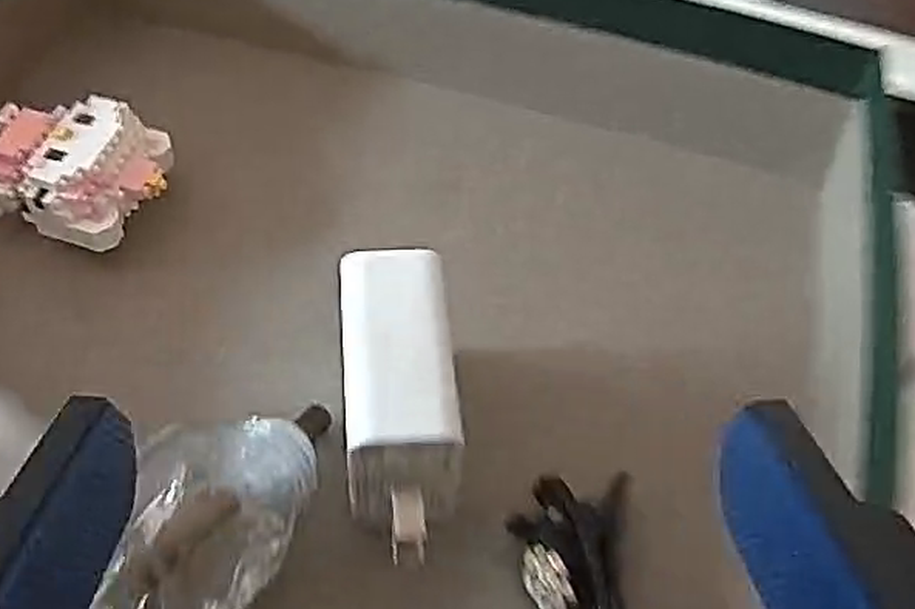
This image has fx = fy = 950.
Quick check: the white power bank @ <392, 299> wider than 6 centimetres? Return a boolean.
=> False
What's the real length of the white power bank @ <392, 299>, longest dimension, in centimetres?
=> 6.7 centimetres
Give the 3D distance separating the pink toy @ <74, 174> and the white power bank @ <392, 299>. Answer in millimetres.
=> 101 millimetres
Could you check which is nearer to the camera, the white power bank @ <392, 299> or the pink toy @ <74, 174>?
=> The white power bank
